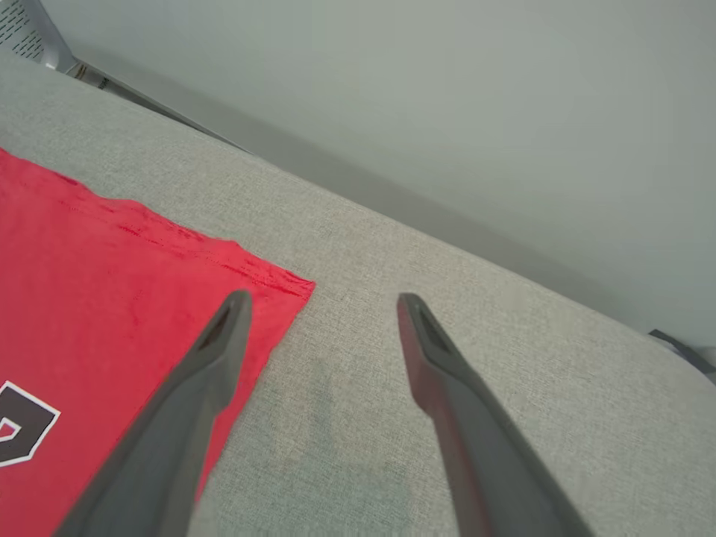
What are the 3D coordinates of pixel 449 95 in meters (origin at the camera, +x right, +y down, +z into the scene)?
(0.086, -0.165, 0.360)

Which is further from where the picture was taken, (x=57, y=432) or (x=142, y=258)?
(x=142, y=258)

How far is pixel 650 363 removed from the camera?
339 millimetres

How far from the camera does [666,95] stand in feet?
0.918

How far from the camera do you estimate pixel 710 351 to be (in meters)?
0.495

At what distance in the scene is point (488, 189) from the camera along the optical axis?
0.442 metres

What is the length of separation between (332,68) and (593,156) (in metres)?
0.267

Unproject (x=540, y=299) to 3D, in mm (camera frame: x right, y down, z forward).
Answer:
(154, 27, 332)

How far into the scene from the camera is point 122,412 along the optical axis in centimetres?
21.4

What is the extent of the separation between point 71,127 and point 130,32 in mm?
319

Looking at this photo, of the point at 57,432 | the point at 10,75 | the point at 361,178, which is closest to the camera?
the point at 57,432

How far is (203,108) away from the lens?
566 mm

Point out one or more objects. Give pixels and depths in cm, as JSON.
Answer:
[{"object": "bare cushion", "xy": [431, 246], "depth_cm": 32.6}, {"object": "grey wall", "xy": [468, 96], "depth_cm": 35.3}, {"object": "garment", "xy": [6, 297], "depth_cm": 22.0}]

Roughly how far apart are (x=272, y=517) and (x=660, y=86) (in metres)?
0.392

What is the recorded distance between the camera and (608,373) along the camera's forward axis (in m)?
0.318

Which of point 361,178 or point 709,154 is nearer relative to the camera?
point 709,154

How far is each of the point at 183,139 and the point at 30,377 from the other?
22.1cm

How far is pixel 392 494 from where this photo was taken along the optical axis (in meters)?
0.239
